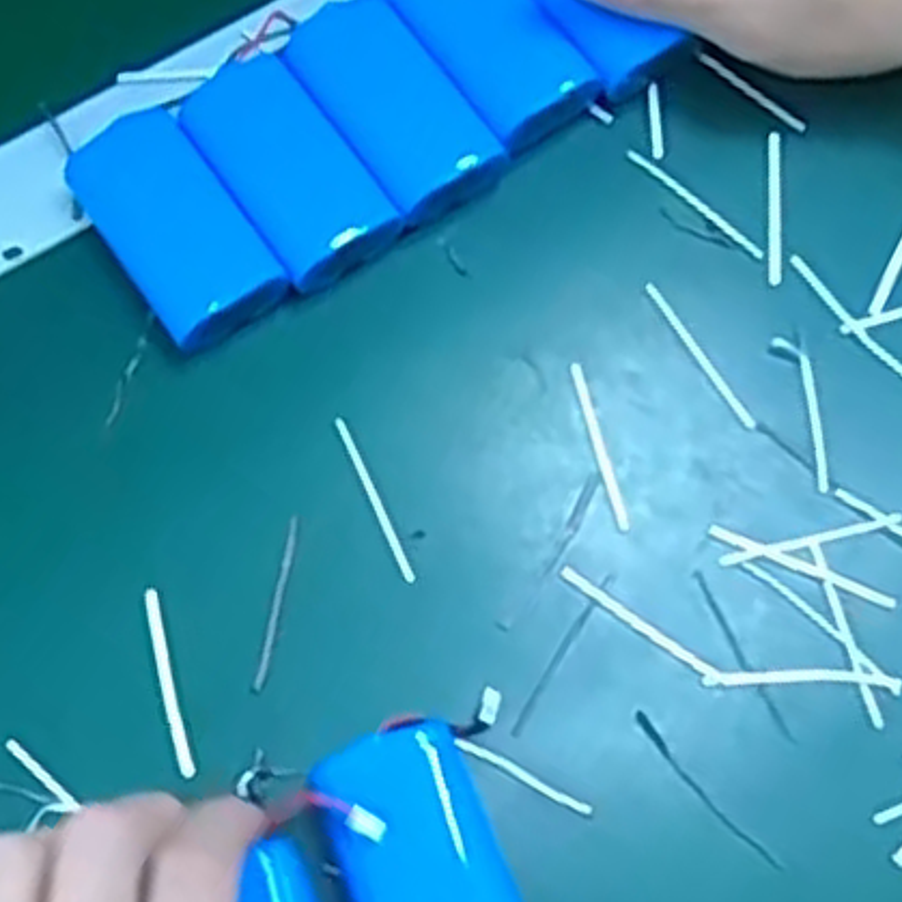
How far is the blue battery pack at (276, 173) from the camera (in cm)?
40.2
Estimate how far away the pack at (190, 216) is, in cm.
39.5
